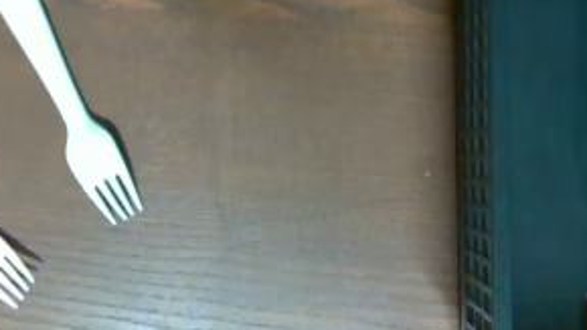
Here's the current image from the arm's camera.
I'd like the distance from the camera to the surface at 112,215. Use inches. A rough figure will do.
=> I'd say 14 in.
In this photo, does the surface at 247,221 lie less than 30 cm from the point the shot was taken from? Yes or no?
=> no
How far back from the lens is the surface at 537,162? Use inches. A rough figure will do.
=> I'd estimate 14 in.
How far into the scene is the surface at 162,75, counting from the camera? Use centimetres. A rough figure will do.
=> Somewhere near 35 cm.
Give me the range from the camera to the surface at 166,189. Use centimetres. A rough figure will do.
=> It's 35 cm away.
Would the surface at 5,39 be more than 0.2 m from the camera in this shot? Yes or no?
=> yes
